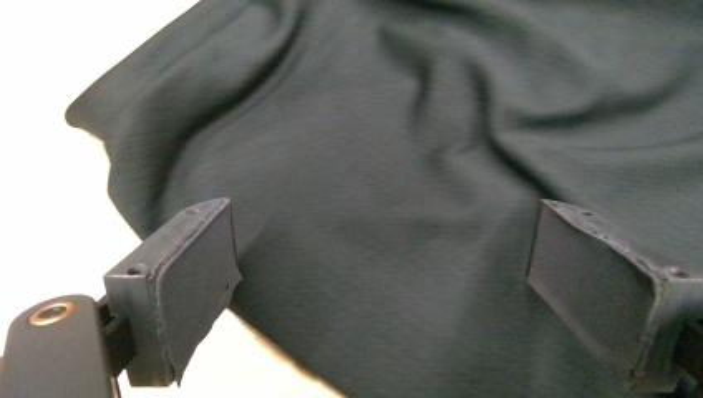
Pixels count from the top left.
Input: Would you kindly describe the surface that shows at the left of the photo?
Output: It is a plain, bright white or pale surface.
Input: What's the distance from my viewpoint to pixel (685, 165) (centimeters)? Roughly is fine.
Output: Along the camera's viewing axis, pixel (685, 165) is 12 cm out.
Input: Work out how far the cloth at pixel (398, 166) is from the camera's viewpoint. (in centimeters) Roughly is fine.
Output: From the viewpoint of this photo, the cloth at pixel (398, 166) is 12 cm away.
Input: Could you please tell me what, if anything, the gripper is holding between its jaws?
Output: The gripper's jaws are open and don't appear to be holding anything.
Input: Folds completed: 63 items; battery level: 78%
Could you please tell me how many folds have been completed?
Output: 63 items
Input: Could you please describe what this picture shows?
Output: A dark grey, wrinkled piece of fabric lies on a bright, pale surface, with the two open jaws of a gripper in the foreground.
